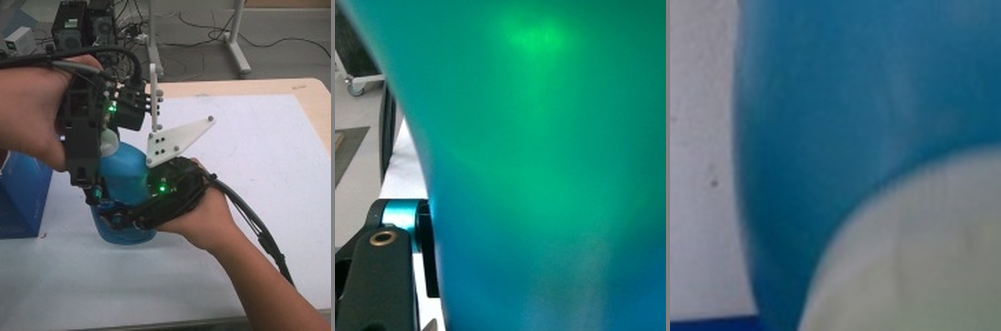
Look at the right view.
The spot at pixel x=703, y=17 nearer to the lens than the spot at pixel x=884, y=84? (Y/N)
N

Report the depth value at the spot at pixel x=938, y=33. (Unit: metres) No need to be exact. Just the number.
0.08

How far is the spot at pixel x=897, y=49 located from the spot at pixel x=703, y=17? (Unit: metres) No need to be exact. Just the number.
0.20

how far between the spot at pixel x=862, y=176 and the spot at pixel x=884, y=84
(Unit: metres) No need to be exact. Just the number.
0.01

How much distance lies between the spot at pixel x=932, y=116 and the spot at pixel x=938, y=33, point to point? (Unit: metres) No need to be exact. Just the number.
0.01

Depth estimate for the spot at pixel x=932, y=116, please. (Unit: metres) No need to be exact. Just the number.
0.08

